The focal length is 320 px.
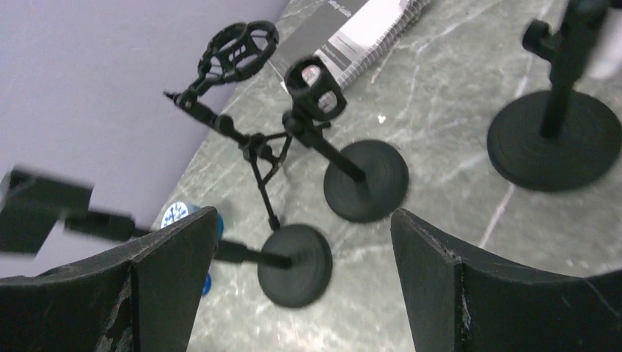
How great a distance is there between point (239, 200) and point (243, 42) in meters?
0.26

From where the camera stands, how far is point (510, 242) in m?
0.32

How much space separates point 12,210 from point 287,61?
461mm

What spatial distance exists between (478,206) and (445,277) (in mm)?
290

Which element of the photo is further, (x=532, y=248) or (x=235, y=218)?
(x=235, y=218)

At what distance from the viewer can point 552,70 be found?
0.23 meters

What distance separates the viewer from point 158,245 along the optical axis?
97mm

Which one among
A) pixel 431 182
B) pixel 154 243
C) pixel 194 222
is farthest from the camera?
pixel 431 182

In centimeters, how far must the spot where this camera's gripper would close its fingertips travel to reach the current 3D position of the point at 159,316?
7.2

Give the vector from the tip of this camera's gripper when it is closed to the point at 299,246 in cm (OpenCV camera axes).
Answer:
(-1.6, 7.5, 26.4)

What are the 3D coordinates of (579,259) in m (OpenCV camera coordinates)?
(0.238, 0.077, 0.285)

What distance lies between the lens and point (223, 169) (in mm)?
562

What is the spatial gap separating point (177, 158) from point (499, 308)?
2.076ft

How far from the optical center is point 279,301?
408mm

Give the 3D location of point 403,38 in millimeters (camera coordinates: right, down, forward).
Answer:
(127, -201, 467)

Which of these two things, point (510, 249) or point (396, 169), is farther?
point (396, 169)

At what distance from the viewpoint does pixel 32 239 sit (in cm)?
18.6

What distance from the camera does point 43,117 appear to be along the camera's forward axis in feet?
1.47

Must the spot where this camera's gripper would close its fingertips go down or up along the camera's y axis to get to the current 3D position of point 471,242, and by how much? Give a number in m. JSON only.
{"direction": "down", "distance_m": 0.053}

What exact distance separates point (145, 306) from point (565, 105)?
0.32 meters

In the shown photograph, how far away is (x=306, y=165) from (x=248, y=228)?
132mm

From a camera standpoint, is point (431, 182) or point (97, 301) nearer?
point (97, 301)

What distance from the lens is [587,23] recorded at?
183 millimetres

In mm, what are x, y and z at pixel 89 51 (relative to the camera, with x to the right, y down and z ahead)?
(-331, -179, 459)

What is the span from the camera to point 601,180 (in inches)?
11.71

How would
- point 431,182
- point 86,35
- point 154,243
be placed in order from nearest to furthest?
point 154,243
point 431,182
point 86,35

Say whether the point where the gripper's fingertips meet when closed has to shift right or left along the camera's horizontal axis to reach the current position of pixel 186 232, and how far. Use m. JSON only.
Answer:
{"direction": "left", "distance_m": 0.042}
